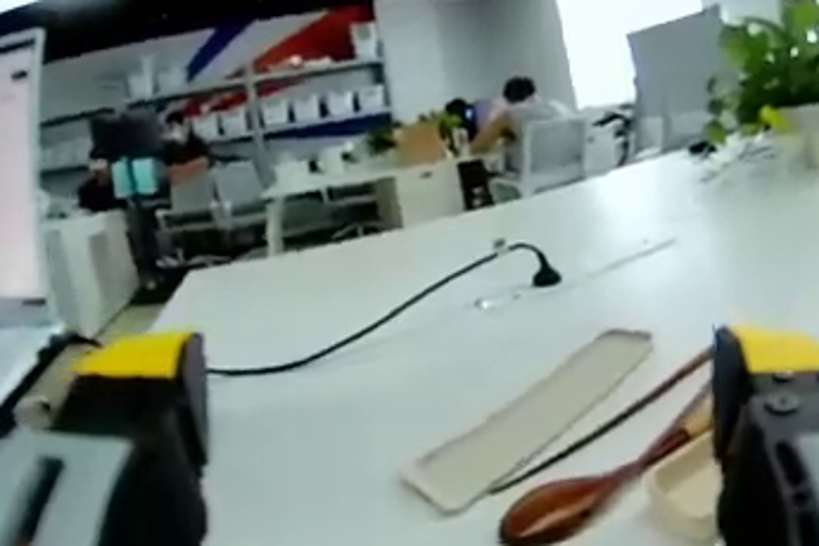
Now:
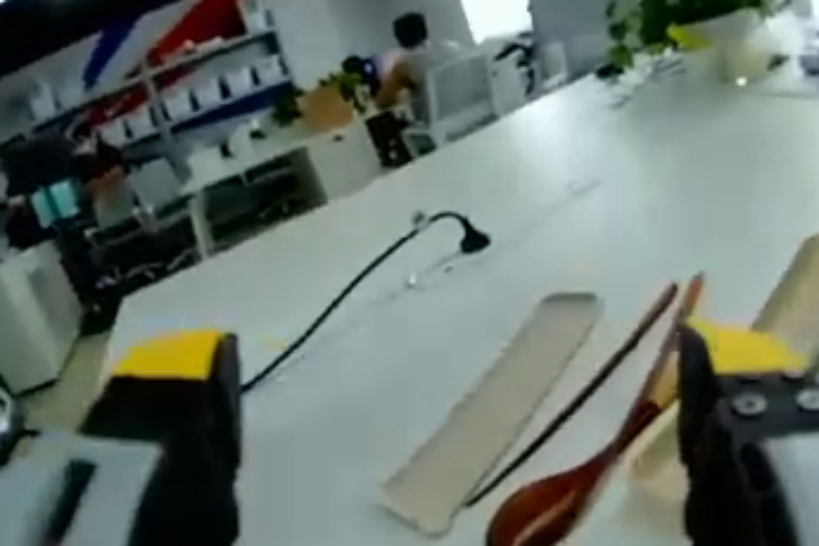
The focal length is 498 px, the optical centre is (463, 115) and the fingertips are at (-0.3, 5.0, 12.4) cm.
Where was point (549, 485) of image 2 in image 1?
[570, 486]
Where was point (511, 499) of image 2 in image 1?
[531, 494]
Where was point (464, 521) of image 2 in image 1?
[485, 505]
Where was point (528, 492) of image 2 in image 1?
[548, 490]
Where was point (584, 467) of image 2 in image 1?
[608, 476]
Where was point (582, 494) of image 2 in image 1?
[601, 498]
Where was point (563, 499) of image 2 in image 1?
[582, 500]
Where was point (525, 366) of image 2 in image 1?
[571, 385]
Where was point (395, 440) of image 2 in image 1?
[433, 429]
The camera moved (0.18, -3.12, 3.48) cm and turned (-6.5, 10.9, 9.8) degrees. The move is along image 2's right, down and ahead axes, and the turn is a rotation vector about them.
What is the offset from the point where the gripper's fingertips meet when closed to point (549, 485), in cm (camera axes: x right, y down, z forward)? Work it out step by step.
In image 1: (570, 486)
Lens distortion: too large to triangulate
Depth by eye ≈ 20.7 cm
Right of the camera ≈ 4.6 cm
Down from the camera ≈ 19.6 cm
From the fingertips = (right, down, depth) - fingertips = (4.6, 19.6, 20.7) - (-0.3, 5.0, 12.4) = (4.9, 14.6, 8.3) cm
Would closing now pinch that exact spot? no
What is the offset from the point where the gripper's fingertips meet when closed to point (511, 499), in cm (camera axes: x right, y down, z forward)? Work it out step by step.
In image 1: (531, 494)
Lens distortion: too large to triangulate
Depth by eye ≈ 20.4 cm
Right of the camera ≈ 2.6 cm
Down from the camera ≈ 20.3 cm
From the fingertips = (right, down, depth) - fingertips = (2.6, 20.3, 20.4) - (-0.3, 5.0, 12.4) = (2.9, 15.3, 8.0) cm
Would closing now pinch that exact spot? no
